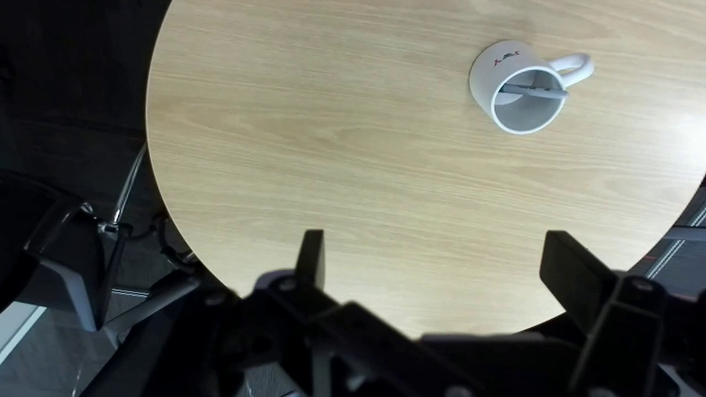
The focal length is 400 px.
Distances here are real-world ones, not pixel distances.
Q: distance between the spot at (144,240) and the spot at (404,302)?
Roughly 155.5 cm in a straight line.
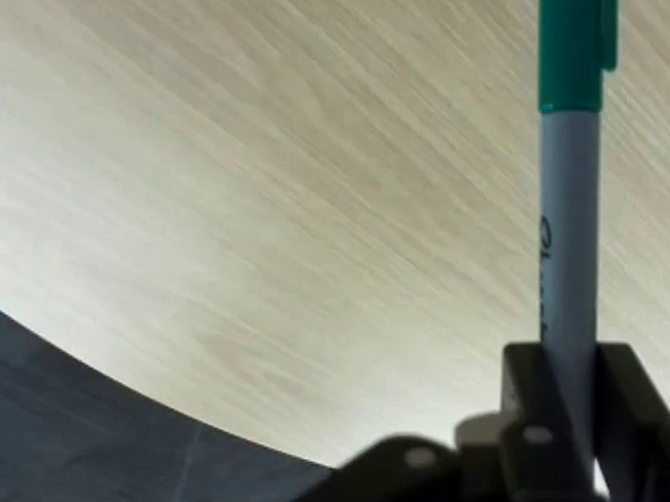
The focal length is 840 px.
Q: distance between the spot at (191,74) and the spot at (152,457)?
Roughly 190.0 cm in a straight line.
